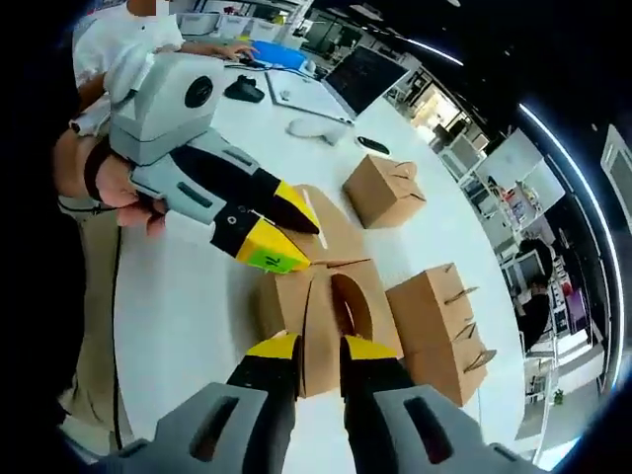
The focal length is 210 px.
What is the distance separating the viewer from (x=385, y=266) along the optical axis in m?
0.320

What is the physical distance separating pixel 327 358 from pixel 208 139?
0.186 m

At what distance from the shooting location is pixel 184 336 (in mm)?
149

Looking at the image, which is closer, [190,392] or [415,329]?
[190,392]

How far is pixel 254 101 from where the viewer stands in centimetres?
40.2

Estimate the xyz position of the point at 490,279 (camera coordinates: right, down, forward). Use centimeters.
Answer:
(61.4, 14.9, 55.7)

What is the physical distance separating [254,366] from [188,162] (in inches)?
5.50

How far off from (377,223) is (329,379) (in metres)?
0.267

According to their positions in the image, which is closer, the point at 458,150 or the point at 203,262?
the point at 203,262

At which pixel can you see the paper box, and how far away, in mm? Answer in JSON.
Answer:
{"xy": [332, 316], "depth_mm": 142}

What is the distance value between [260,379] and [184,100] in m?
0.148

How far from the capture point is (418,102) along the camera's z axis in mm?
3793

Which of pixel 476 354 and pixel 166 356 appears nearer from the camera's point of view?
pixel 166 356

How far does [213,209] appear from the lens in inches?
4.36

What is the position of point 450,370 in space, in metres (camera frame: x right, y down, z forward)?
(0.157, 0.159, 0.176)

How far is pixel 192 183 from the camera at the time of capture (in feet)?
0.359

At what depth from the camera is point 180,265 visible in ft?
0.594

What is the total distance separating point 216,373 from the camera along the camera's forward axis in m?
0.146
